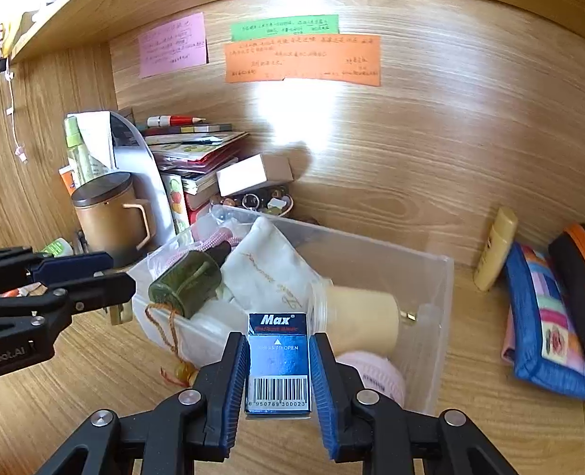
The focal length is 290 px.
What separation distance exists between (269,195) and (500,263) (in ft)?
0.985

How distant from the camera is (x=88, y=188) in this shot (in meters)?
0.315

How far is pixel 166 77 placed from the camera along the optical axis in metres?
0.393

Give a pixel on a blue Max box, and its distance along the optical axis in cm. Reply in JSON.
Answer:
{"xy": [278, 358], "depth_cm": 11.3}

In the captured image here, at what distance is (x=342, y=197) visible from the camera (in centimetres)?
38.7

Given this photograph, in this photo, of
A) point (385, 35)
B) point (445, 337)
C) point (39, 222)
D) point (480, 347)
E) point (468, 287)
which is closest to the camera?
point (445, 337)

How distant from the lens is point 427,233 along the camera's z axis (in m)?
0.358

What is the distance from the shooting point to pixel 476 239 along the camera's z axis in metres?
0.330

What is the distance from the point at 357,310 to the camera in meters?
0.193

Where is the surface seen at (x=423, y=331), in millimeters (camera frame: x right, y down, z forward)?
(125, 85, 246)

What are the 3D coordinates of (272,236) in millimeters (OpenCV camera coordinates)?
(-19, -1, 280)

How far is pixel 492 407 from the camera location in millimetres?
180

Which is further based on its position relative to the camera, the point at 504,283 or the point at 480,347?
the point at 504,283

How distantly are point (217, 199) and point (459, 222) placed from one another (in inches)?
12.62

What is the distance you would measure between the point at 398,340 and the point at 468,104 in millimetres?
270

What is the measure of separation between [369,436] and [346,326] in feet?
0.410

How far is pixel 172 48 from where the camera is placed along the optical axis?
1.178ft

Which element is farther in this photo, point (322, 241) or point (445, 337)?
point (322, 241)
